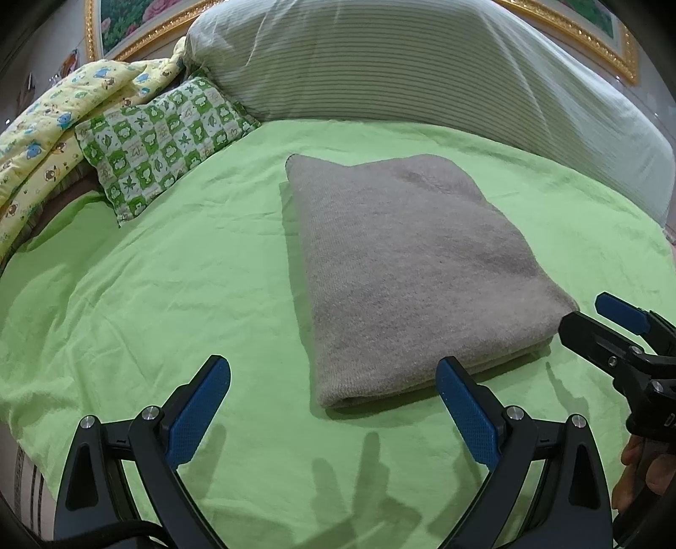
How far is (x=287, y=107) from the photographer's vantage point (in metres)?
0.443

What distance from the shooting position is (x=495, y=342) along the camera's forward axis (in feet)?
0.478

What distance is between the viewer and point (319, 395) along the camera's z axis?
15.7 centimetres

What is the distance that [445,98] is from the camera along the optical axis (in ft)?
1.108

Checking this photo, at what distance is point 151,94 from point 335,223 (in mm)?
475

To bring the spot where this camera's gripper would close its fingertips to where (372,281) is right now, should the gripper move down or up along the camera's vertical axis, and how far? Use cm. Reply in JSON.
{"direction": "up", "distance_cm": 3.6}

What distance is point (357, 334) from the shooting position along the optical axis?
0.567ft

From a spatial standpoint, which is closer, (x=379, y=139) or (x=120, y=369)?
(x=120, y=369)

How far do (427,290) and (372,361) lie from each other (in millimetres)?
67

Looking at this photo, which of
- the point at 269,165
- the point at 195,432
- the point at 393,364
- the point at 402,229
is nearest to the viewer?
the point at 195,432

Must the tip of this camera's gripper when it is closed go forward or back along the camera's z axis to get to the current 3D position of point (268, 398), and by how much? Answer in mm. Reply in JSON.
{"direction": "forward", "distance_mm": 39}

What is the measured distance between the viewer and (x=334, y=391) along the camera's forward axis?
0.150 m

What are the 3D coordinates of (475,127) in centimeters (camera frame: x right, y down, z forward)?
(25.3, -28.0, 35.7)

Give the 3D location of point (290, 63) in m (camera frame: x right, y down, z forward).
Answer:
(-0.083, -0.415, 0.359)

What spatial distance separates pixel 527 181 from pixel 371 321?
0.384 m

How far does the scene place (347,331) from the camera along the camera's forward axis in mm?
175

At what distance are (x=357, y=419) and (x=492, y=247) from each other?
17.4 cm

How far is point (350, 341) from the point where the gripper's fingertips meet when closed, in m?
0.042

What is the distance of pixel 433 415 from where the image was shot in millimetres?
152

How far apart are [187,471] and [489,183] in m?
0.490

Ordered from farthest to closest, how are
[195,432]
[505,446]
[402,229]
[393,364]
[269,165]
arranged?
[269,165], [402,229], [393,364], [195,432], [505,446]

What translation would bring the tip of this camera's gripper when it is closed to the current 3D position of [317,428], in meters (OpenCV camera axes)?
(-0.011, 0.061, 0.025)

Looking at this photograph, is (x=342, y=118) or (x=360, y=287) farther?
(x=342, y=118)

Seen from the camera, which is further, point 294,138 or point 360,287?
point 294,138

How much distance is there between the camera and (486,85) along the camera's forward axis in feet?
0.945

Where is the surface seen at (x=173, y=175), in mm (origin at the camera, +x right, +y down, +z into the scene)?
(-291, -196, 379)

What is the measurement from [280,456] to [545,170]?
0.554 metres
